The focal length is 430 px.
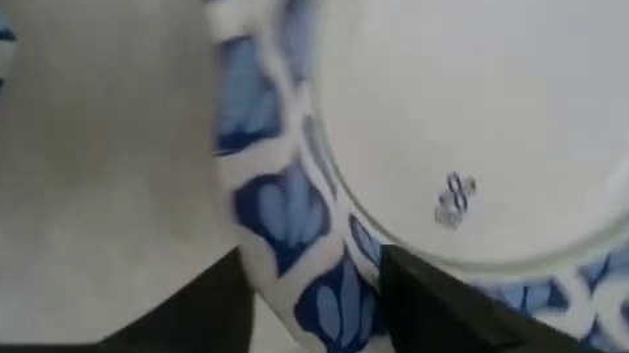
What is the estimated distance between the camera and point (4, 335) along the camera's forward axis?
132 mm

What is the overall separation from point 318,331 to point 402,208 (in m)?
0.054

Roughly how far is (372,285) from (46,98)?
0.106m

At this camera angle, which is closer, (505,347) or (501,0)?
(505,347)

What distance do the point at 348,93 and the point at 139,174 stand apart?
6.9 cm

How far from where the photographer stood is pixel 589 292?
0.147m

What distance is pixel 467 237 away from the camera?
146 millimetres

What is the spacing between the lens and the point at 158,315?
6.6 centimetres

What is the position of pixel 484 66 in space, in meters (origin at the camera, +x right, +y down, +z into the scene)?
(0.053, -0.034, 0.138)

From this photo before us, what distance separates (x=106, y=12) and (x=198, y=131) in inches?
1.65

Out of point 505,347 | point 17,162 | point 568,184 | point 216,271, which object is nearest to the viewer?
point 505,347

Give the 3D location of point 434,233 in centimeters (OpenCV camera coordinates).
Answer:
(3.9, 1.9, 14.3)

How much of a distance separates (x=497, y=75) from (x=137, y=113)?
0.112m

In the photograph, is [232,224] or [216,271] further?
[232,224]

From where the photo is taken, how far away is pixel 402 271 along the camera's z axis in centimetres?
9.6

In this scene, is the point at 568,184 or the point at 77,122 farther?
the point at 568,184

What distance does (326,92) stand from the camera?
0.122 metres

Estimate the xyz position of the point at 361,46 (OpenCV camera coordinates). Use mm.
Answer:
(13, -38, 125)

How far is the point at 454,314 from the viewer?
0.076 metres

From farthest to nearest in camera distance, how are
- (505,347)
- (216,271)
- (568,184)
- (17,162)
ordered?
(568,184)
(17,162)
(216,271)
(505,347)

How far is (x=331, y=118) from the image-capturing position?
124mm

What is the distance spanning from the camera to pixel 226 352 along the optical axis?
8.9 cm

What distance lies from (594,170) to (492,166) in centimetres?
3.8
